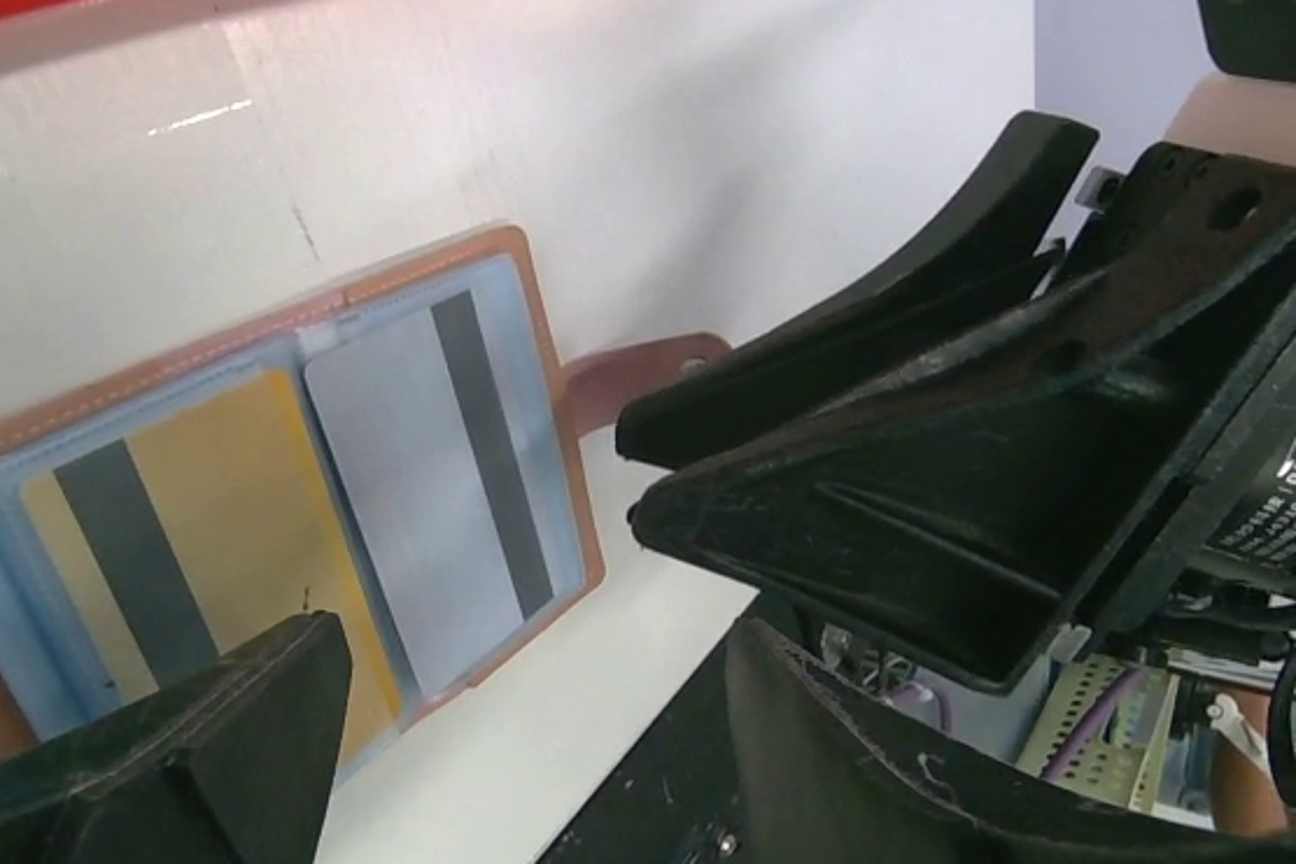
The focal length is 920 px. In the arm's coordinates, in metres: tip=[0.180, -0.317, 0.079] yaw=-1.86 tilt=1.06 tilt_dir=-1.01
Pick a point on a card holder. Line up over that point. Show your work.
Card holder: at (66, 560)
Spot straight below the gripper: (321, 573)
Gap right in the image ≈ -0.049 m
Gap up in the image ≈ 0.011 m
Image right, in the arm's axes = (cos(yaw), sin(yaw)) = (cos(-1.86), sin(-1.86)) = (-0.285, -0.958)
Image up, in the arm's axes = (-sin(yaw), cos(yaw)) = (0.958, -0.285)
Move = gap right · image right + gap up · image up = -0.049 · (-0.285, -0.958) + 0.011 · (0.958, -0.285) = (0.025, 0.044) m
Target = tip + move = (0.180, -0.317) + (0.025, 0.044) = (0.205, -0.273) m
Length of the move = √(0.025² + 0.044²) = 0.051 m
Already lined up (within 0.02 m)? 0.051 ≥ 0.02, so no
